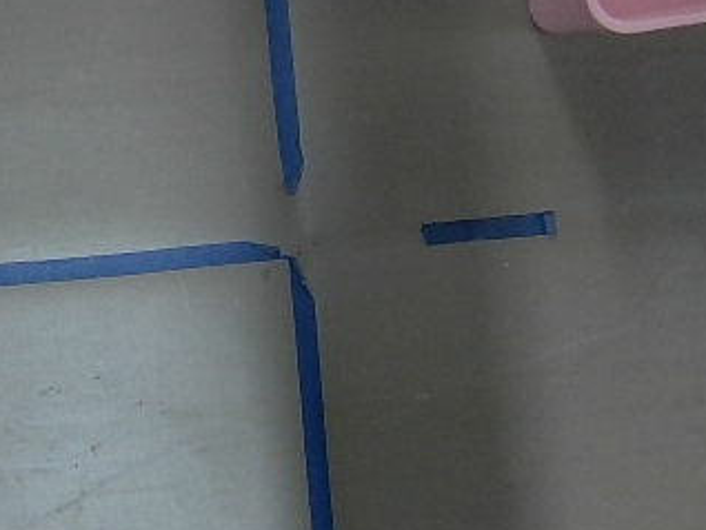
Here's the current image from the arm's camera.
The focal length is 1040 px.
Tell me how far into the scene the surface at (x=232, y=116) sits, measured from the camera. In inches, please. Tell me briefly.
The surface at (x=232, y=116) lies at roughly 17.6in from the camera.
Find the distance between the surface at (x=309, y=446) and the surface at (x=120, y=513). In inches, please. Use a full sentence.
The real-world distance between the surface at (x=309, y=446) and the surface at (x=120, y=513) is approximately 3.7in.
how far the surface at (x=485, y=180) from the surface at (x=21, y=269)
In inches, please. Use a full sentence.
distance from the surface at (x=485, y=180) to the surface at (x=21, y=269) is roughly 8.2in
how far away is the surface at (x=120, y=513) from the camera in this shot
In inches, please. Tell me briefly.
Measured from the camera, the surface at (x=120, y=513) is 19.0in away.
how far away is the surface at (x=21, y=269) from the camera in this shot
In inches, please. Use a full sentence.
The camera's distance to the surface at (x=21, y=269) comes out to 17.8in.
From where this photo was taken, how far away is the surface at (x=567, y=38)? In inches, please. Use a full sentence.
From the viewpoint of this photo, the surface at (x=567, y=38) is 17.9in away.
Find the distance between the surface at (x=309, y=446) and the camera. In inches, please. Use a full sentence.
Relative to the camera, the surface at (x=309, y=446) sits at a depth of 19.0in.
